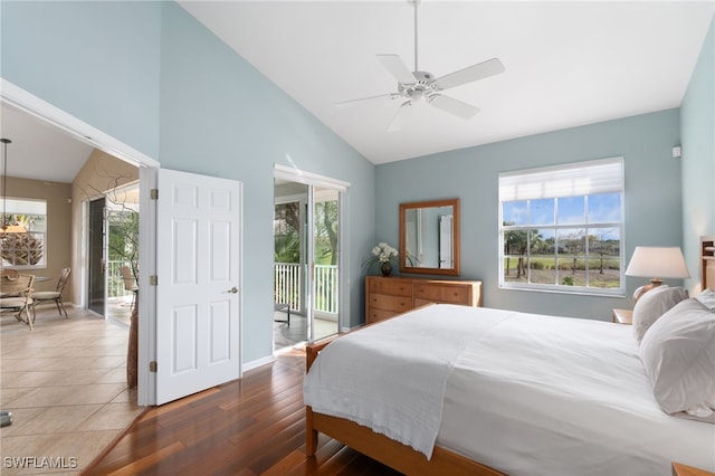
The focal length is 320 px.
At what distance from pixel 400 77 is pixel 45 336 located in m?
5.87

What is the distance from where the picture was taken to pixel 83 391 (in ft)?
9.71

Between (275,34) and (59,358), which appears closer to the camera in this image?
(275,34)

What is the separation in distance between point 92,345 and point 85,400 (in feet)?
6.11

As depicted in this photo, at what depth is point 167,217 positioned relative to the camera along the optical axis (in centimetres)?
278

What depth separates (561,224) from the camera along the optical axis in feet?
13.4

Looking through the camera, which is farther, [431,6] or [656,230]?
[656,230]

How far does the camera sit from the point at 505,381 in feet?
4.91

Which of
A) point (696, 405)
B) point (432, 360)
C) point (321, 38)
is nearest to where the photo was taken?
point (696, 405)

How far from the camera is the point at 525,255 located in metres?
4.33

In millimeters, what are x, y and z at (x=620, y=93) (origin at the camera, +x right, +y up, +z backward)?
(2654, 1460, -3238)

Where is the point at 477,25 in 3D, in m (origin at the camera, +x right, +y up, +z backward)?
(0.98, 1.74, -2.62)

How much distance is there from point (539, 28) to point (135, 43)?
126 inches

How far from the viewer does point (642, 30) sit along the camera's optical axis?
2496 millimetres

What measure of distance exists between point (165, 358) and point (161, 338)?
0.60 feet

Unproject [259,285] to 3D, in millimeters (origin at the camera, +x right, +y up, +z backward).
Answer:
(-1120, -544, -3678)

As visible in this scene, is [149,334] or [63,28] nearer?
[63,28]

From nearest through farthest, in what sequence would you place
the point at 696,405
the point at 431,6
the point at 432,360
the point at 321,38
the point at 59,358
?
the point at 696,405 < the point at 432,360 < the point at 431,6 < the point at 321,38 < the point at 59,358

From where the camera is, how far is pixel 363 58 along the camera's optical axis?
3.20 metres

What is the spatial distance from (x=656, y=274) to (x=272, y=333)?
3.79 meters

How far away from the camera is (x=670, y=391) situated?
125 cm

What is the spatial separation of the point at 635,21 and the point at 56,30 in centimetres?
380

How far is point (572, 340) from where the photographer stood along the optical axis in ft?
6.79
